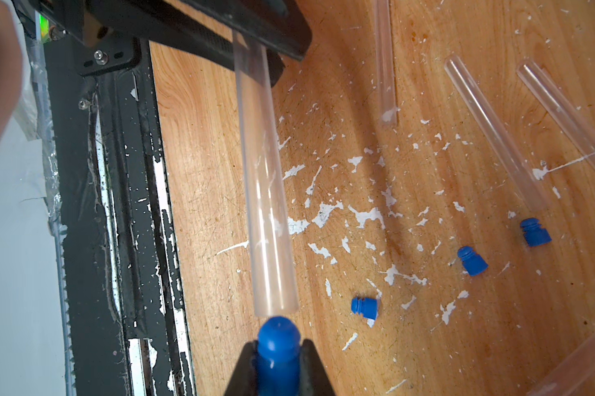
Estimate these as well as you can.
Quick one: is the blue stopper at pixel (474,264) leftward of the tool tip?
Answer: No
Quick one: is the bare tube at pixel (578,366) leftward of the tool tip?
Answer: No
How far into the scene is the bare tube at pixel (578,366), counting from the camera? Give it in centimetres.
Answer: 22.8 cm
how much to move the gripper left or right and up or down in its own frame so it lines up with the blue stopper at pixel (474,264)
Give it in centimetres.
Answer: 16.5 cm right; 6.3 cm down
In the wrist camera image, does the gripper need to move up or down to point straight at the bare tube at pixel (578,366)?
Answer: Down
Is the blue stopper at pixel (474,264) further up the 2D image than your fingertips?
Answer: Yes
